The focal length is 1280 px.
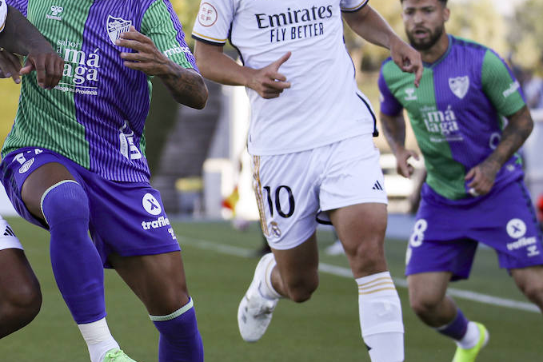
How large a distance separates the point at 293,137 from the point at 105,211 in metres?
1.53

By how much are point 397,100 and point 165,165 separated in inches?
1341

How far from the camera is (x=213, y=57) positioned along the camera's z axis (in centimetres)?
608

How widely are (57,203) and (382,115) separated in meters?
3.45

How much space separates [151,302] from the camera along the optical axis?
16.8 feet

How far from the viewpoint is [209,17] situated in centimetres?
618

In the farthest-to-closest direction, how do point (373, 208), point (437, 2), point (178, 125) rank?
point (178, 125) > point (437, 2) > point (373, 208)

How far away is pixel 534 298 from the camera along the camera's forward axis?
7.43 meters

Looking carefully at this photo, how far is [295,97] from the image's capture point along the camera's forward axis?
6316 millimetres

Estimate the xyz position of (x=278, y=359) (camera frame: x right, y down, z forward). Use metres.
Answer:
(0.05, 1.20, 8.70)

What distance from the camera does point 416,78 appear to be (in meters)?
6.12

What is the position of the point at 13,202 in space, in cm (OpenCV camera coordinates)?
(-107, 9, 528)

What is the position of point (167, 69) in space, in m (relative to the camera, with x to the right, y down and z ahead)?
(-0.40, -0.43, 4.88)

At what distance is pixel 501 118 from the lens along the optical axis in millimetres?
7611

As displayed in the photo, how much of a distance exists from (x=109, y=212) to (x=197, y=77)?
2.11ft

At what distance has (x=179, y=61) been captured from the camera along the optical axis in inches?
199

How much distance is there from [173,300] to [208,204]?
31.5m

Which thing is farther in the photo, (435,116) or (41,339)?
(41,339)

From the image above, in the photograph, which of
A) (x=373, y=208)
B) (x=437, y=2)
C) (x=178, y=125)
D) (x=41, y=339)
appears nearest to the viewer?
(x=373, y=208)

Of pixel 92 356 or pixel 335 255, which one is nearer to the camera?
pixel 92 356

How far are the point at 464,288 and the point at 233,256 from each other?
5.79 metres

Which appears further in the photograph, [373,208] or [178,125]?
[178,125]

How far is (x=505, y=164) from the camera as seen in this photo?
737cm
